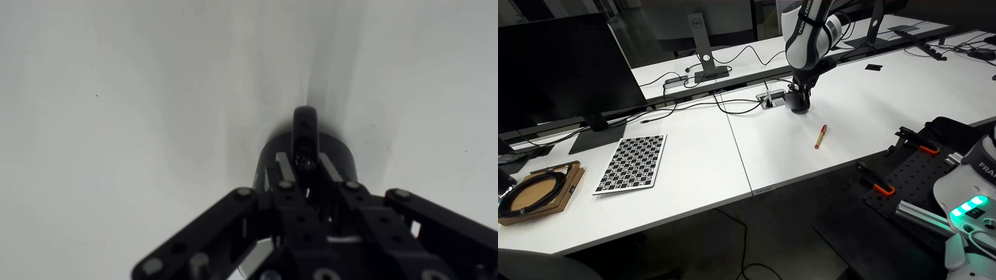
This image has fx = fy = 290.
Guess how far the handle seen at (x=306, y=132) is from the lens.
16.6 cm
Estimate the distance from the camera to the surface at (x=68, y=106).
30.1 cm
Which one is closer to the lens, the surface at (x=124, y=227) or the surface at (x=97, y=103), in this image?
The surface at (x=97, y=103)
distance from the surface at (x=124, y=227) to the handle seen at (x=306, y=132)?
29.9 cm
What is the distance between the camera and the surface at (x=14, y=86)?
30.5 cm
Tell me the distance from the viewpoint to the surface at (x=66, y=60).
27.7 cm
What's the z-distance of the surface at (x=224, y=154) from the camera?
28.4 cm
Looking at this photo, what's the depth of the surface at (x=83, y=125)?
30.8 cm
